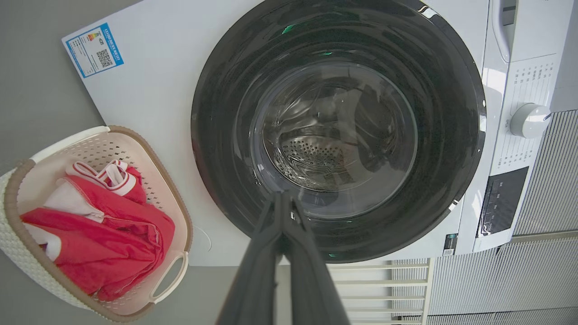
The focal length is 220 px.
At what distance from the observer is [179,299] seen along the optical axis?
556 millimetres

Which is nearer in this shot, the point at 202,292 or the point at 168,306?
the point at 168,306

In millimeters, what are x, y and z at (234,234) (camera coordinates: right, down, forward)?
(-117, 173, 494)

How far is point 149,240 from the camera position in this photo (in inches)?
13.92

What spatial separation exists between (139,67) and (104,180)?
0.638 feet

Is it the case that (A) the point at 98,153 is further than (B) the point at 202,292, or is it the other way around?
(B) the point at 202,292

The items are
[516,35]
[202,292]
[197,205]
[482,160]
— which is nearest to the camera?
[516,35]

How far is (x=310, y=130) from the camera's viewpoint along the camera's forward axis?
1.303 feet

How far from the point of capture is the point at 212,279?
2.289 feet

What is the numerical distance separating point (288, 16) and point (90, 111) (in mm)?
408

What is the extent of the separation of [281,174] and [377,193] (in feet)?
0.596

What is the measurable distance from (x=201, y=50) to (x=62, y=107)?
0.271 m

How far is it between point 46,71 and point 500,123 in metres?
0.722

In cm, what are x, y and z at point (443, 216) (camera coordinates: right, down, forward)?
(25.6, 9.6, 35.4)

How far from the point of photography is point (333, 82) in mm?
343

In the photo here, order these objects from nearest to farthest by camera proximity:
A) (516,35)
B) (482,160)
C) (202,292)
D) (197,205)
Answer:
(516,35), (482,160), (197,205), (202,292)

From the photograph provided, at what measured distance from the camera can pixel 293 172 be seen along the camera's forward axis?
1.432 ft

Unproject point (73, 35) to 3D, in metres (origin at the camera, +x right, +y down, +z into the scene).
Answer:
(-0.350, -0.201, 0.344)

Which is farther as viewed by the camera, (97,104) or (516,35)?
(97,104)

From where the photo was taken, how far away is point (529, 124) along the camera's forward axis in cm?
30.3

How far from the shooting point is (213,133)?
0.352 m

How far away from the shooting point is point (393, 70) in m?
0.301

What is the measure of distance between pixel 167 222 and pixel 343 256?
0.327 m
